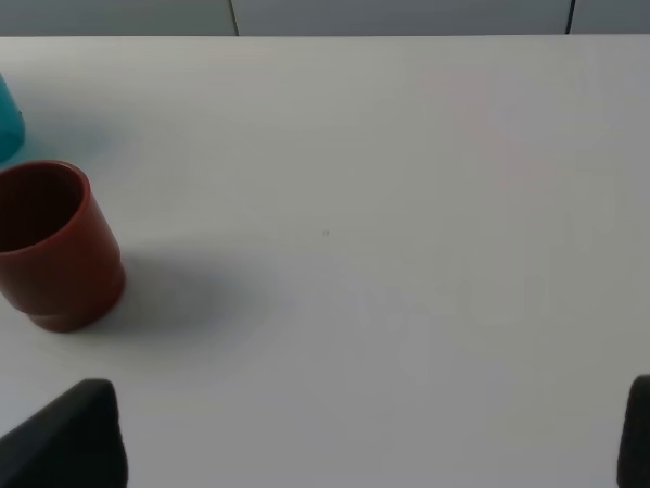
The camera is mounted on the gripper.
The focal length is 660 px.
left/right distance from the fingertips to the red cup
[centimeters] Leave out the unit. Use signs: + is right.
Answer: -15.3
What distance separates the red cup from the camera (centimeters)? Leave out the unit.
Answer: 36.5
